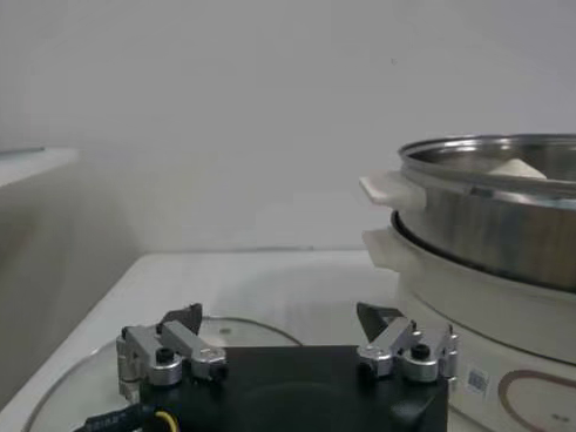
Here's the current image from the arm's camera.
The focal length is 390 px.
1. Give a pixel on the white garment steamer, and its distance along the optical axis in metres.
no white garment steamer in view
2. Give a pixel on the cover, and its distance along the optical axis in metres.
x=235, y=330, 0.468 m
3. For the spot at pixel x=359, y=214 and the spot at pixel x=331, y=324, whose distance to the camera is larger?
spot at pixel x=359, y=214
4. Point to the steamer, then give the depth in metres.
x=515, y=216, 0.265 m
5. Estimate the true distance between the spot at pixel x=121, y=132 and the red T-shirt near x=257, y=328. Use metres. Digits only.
can't see any red T-shirt
